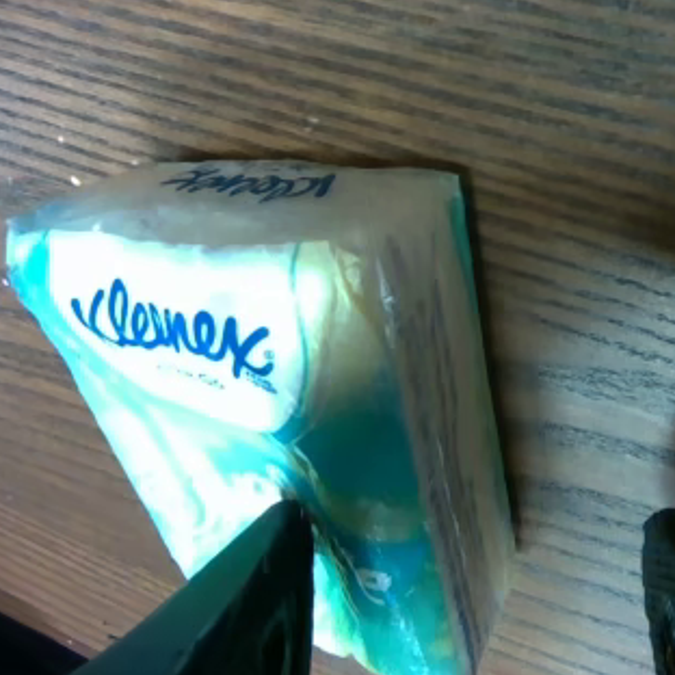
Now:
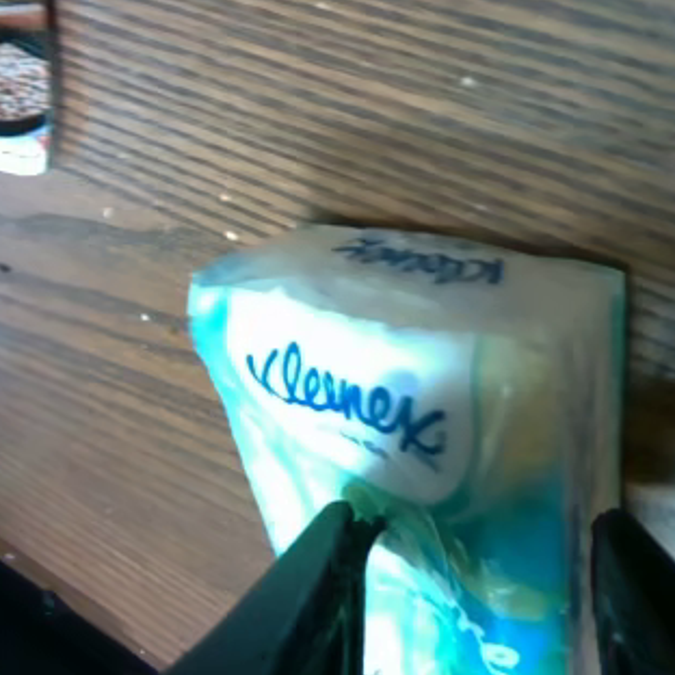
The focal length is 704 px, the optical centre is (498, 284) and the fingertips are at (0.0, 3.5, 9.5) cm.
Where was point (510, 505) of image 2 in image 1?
[348, 416]
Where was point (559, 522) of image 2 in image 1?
[402, 430]
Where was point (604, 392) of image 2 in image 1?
[454, 301]
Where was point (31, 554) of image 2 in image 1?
out of view
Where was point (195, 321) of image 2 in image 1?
[16, 270]
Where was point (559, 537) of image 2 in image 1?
[406, 447]
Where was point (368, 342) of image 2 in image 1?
[189, 268]
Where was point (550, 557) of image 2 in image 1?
[400, 469]
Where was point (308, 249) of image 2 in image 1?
[136, 185]
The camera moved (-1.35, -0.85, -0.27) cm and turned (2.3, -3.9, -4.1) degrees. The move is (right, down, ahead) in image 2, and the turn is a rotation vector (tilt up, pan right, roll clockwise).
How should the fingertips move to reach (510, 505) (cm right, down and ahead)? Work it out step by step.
Match in image 1: (348, 416)
Lens distortion: small
Corrected for the turn = (348, 416) rotated by (-2.3, 3.9, 4.1) degrees = (386, 434)
Parallax in x = 386 - 510 = -124 px
Pixels from centre = 386 - 498 = -112 px
Depth = (focal length * move right - pixels from centre * move ahead) / parallax = (704 * (-1.35) - (-112) * (-0.27)) / (-124) = (-950.4 - 30.24) / (-124) = -980.64 / (-124) = 7.9 cm
Right of the camera = (x - centre x) * depth / focal length = (510 - 498) * 7.9 / 704 = 0.1 cm
Down from the camera = (y - centre y) * depth / focal length = (505 - 284) * 7.9 / 704 = 2.5 cm
From the fingertips = (right, down, depth) - fingertips = (0.1, 2.5, 7.9) - (0.0, 3.5, 9.5) = (0.1, -1.0, -1.6) cm
Is that point where the fingertips would close? maybe
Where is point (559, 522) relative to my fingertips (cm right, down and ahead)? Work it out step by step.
Match in image 1: (402, 430)
Lens distortion: small
Corrected for the turn = (402, 430) rotated by (-2.3, 3.9, 4.1) degrees = (439, 453)
Parallax in x = 439 - 559 = -120 px
Pixels from centre = 439 - 498 = -59 px
Depth = (focal length * move right - pixels from centre * move ahead) / parallax = (704 * (-1.35) - (-59) * (-0.27)) / (-120) = (-950.4 - 15.93) / (-120) = -966.33 / (-120) = 8.1 cm
Right of the camera = (x - centre x) * depth / focal length = (559 - 498) * 8.1 / 704 = 0.7 cm
Down from the camera = (y - centre y) * depth / focal length = (522 - 284) * 8.1 / 704 = 2.7 cm
From the fingertips = (right, down, depth) - fingertips = (0.7, 2.7, 8.1) - (0.0, 3.5, 9.5) = (0.7, -0.8, -1.4) cm
Is that point where the fingertips would close? maybe
